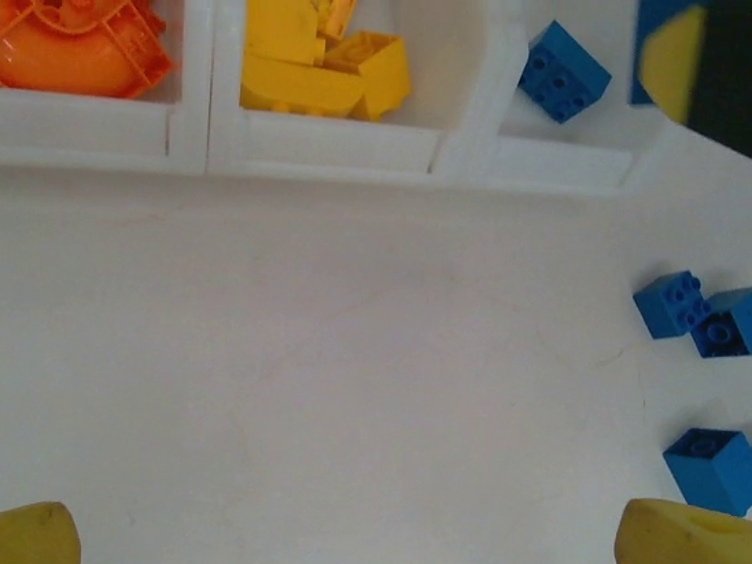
- the blue brick near [740, 325] separation from fingertips: 33 centimeters
- the yellow lego near [371, 55] gripper-relative location: right 1 centimeter, up 8 centimeters, forward 23 centimeters
